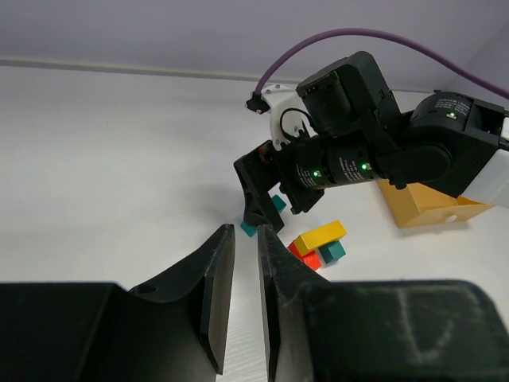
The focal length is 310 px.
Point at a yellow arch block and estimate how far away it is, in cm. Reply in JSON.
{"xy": [332, 231], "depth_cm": 45.1}
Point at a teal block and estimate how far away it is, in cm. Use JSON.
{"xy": [332, 251], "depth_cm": 46.4}
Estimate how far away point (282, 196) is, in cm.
51.5
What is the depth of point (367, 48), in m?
0.710
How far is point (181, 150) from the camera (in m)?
0.515
